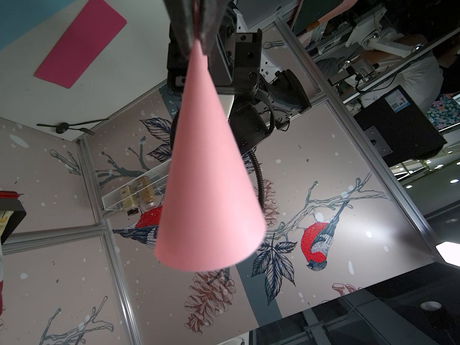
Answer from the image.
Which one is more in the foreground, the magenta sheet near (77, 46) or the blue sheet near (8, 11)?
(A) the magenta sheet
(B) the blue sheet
(B)
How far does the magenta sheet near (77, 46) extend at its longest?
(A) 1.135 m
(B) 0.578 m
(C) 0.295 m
(C)
